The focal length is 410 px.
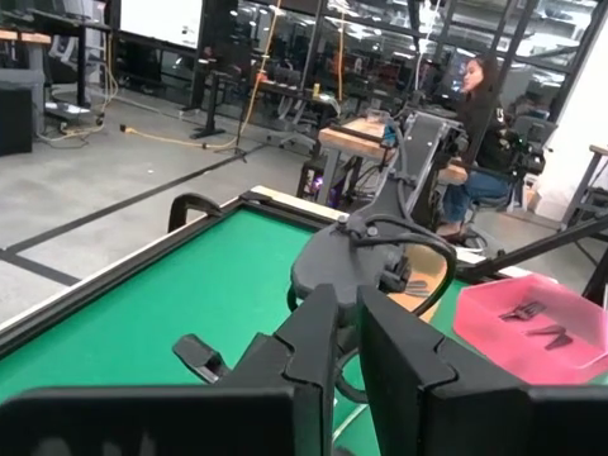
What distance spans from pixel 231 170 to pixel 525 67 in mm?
3286

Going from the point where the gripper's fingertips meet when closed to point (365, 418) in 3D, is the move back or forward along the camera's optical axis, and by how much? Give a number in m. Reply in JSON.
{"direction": "forward", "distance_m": 0.329}

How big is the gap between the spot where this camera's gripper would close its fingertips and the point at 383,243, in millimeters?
192

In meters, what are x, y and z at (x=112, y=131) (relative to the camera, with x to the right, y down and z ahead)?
(-1.879, -0.949, 4.026)

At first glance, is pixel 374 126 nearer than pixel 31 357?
No

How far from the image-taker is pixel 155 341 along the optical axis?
476mm

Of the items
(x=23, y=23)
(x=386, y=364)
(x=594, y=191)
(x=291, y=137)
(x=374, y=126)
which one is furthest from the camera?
(x=291, y=137)

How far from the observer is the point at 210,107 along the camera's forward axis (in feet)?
15.80

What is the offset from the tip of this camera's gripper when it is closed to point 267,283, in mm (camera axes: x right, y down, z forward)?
(-68, 67, 540)

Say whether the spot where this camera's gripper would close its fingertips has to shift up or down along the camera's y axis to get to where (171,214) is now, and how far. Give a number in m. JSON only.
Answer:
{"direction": "up", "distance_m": 0.047}

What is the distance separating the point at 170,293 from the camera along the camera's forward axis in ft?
1.87

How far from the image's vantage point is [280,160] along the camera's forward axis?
4.41m

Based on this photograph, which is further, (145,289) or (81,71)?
(81,71)

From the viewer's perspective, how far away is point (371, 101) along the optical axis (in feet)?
13.18

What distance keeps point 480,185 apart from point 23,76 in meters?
3.31

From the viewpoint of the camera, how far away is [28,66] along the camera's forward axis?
329.2cm

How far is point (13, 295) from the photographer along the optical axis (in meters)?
1.68

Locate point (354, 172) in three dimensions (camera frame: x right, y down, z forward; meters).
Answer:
(0.355, -0.391, 2.920)

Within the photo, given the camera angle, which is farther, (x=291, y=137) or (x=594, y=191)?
(x=291, y=137)

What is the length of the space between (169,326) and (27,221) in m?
2.18

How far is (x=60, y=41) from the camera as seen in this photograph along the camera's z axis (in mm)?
3805

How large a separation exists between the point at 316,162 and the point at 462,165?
46.50 inches

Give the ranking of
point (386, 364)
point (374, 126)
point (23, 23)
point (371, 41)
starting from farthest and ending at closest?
point (371, 41)
point (23, 23)
point (374, 126)
point (386, 364)

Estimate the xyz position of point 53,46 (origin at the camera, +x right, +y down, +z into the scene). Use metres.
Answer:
(-2.309, -1.678, 3.789)

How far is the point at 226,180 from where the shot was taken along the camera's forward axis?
350.7 cm

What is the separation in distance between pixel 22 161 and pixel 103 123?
4.542 feet

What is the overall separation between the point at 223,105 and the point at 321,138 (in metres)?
3.56
